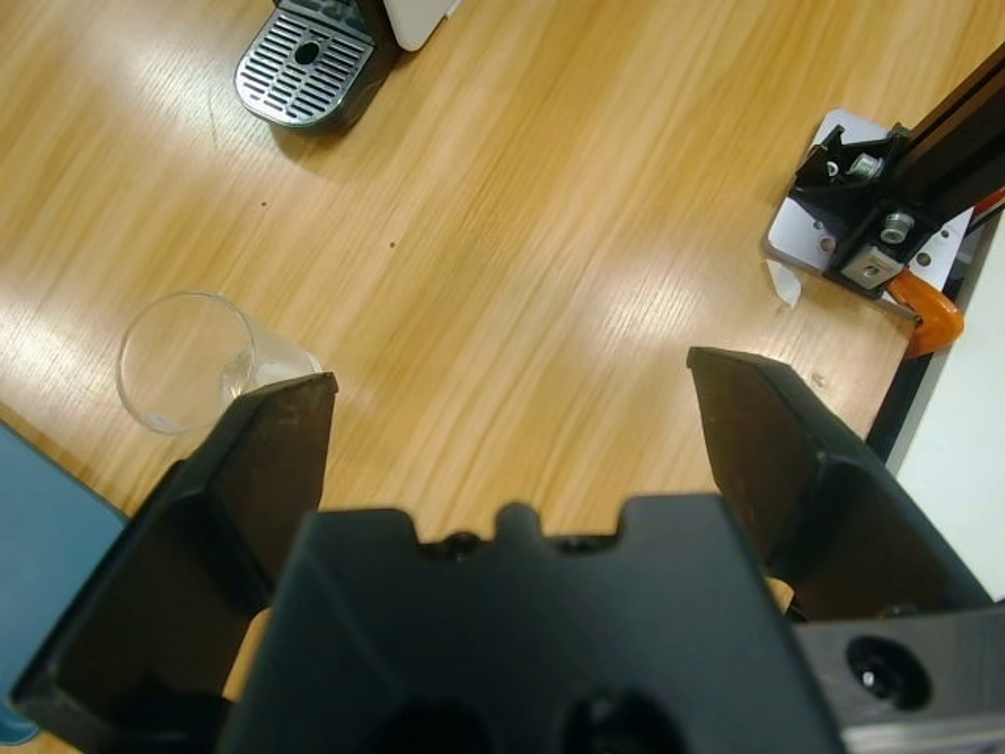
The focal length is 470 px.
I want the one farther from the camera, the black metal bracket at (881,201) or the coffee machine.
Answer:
coffee machine
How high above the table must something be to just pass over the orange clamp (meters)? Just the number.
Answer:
0.026
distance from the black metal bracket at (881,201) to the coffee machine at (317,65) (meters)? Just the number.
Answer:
0.359
